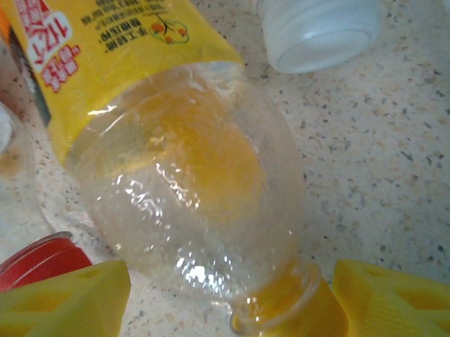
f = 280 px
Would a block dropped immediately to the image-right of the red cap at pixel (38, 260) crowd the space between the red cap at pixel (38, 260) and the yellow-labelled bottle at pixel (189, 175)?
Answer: yes
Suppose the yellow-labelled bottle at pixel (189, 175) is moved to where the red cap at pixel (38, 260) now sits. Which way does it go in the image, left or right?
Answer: left
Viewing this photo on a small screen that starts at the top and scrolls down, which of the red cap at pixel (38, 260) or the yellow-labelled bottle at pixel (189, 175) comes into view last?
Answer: the red cap
